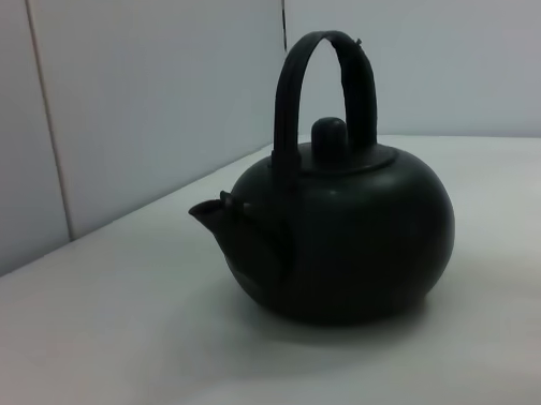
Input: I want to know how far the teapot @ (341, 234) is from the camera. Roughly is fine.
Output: Around 0.33m.
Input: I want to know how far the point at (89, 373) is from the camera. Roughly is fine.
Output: Around 0.34m.
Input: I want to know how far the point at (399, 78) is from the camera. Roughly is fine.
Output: Around 0.80m.
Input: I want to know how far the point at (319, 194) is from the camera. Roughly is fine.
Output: Around 0.34m.
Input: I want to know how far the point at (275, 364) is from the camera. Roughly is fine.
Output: Around 0.33m.
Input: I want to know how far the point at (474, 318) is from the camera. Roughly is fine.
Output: Around 0.36m.
